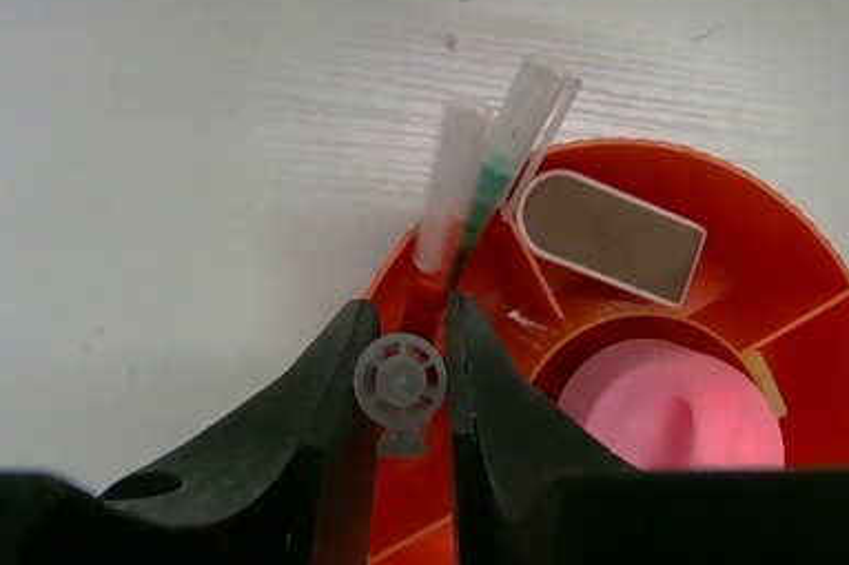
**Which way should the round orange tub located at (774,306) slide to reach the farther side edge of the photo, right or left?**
left

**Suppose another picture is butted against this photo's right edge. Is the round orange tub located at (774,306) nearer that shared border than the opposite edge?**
yes

